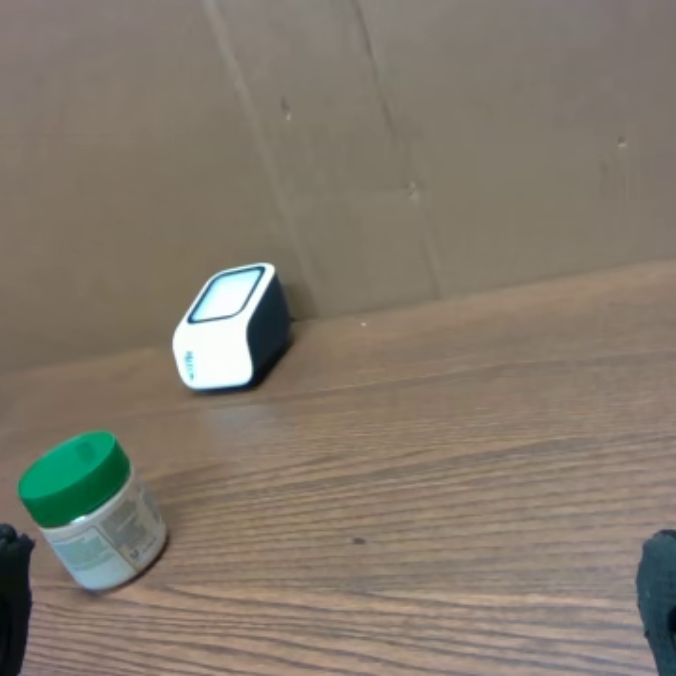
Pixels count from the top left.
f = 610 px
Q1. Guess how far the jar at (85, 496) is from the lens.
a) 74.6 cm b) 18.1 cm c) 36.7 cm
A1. c)

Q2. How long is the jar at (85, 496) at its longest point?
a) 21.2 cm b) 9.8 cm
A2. b)

